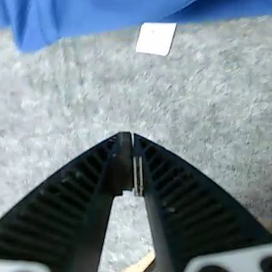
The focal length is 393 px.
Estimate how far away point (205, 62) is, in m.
0.18
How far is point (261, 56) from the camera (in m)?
0.18
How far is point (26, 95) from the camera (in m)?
0.19
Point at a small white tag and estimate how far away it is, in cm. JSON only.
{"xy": [156, 37], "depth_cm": 17.3}
